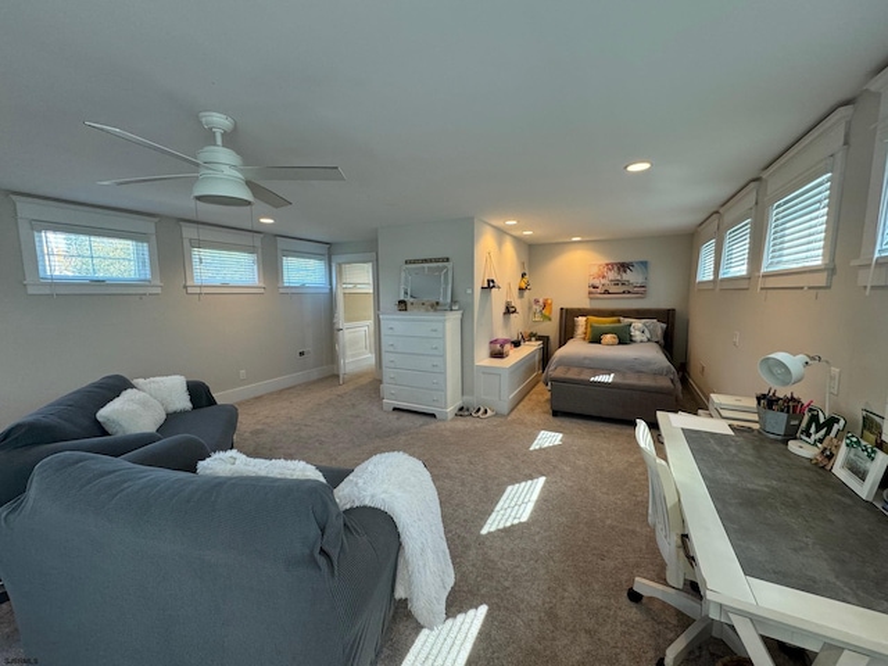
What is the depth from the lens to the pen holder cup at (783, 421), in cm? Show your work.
Edge pixels: (757, 409), (803, 417)
Physical size across the view ≈ 22.2 cm
Size in pixels = sqrt((803 - 757)^2 + (417 - 409)^2) = 47 px
Focal length ≈ 350 px
Distance from the camera = focal length * physical size / size in pixels = 350 * 22.2 / 47 = 165.3 cm
